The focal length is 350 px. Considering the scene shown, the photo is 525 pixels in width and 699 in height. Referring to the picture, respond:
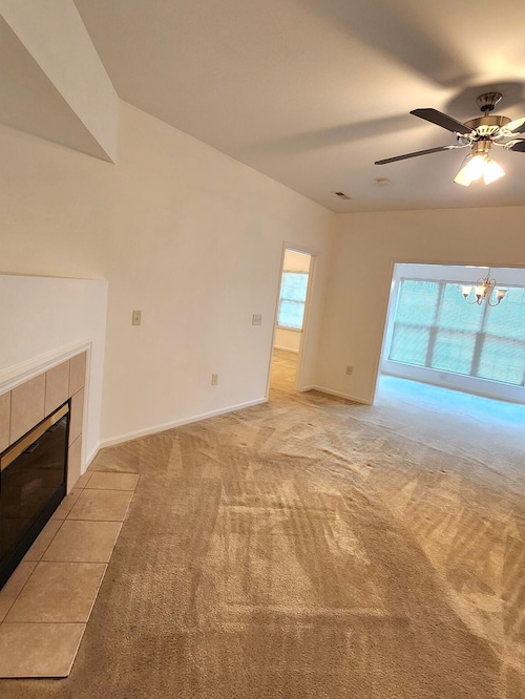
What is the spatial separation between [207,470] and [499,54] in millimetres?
3040

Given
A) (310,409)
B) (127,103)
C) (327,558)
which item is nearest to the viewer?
(327,558)

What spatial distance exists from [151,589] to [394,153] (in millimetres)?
3440

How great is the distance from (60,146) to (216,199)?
1464mm

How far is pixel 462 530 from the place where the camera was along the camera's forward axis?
2511 millimetres

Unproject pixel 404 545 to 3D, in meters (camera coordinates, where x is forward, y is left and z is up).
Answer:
(2.27, -0.86, -1.19)

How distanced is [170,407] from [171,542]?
1.54 meters

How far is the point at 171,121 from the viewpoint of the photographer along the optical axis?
8.71 feet

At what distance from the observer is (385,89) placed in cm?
202

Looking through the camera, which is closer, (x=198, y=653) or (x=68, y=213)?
(x=198, y=653)

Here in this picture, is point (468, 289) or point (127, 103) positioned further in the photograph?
point (468, 289)

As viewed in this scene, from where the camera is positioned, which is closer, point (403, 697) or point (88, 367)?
point (403, 697)

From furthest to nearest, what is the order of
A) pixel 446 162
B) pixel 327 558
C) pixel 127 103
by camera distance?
pixel 446 162
pixel 127 103
pixel 327 558

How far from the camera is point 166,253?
2955 millimetres

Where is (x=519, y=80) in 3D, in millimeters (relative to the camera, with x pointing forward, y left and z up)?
(1858, -1331, 1413)

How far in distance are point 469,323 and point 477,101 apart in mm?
5568

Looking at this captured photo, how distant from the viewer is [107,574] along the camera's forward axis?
1711 mm

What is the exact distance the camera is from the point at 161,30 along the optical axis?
165cm

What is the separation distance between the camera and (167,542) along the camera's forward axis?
1.98m

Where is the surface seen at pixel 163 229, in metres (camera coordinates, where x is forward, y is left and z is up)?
(2.88, 0.86, 1.04)

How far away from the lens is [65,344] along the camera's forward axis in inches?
76.2

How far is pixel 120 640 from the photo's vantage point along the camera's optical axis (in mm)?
1419

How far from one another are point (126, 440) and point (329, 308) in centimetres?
349
